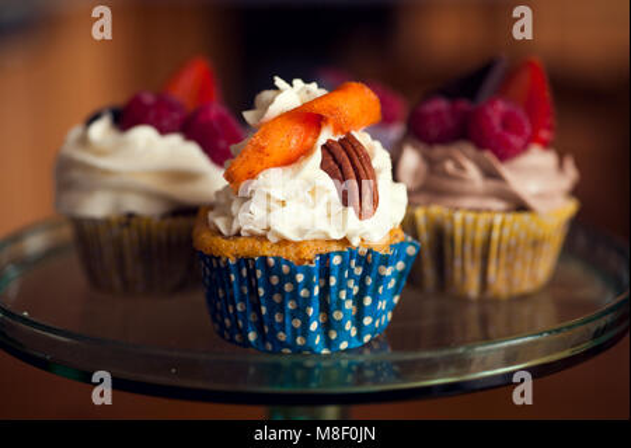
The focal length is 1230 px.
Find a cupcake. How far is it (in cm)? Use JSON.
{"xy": [306, 226], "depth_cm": 39.2}
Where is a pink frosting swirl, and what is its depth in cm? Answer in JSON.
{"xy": [484, 177], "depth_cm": 47.1}
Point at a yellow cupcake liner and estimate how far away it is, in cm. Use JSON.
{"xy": [485, 249], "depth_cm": 47.8}
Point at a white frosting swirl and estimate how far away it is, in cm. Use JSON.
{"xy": [307, 195], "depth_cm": 39.1}
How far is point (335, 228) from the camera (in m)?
0.392
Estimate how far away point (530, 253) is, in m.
0.481
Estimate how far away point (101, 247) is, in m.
0.481
